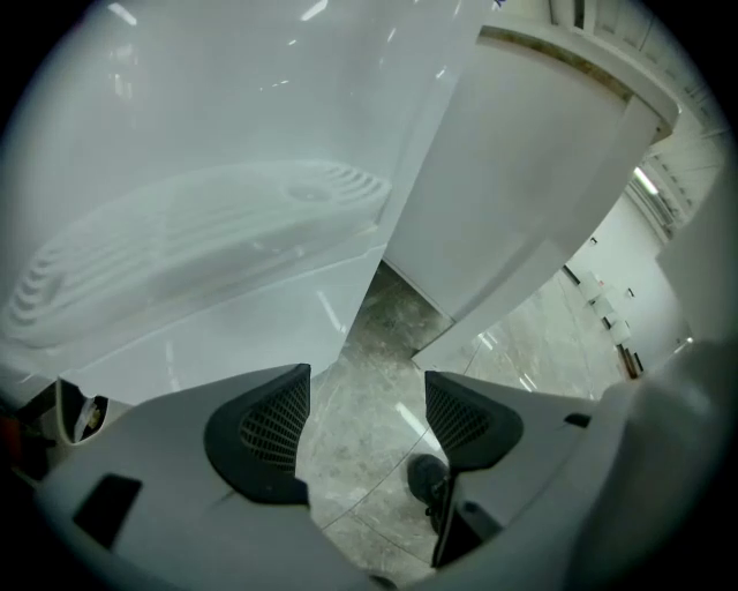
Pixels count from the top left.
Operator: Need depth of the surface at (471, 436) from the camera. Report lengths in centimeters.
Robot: around 5.2 centimeters
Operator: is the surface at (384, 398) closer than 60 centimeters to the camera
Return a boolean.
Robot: true
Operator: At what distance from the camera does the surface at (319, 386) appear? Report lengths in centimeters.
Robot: around 41.3 centimeters
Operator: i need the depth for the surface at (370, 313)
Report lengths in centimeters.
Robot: around 60.6 centimeters
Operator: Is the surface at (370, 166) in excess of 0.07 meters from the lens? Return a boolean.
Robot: true
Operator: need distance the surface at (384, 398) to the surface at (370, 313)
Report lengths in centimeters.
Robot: around 28.0 centimeters
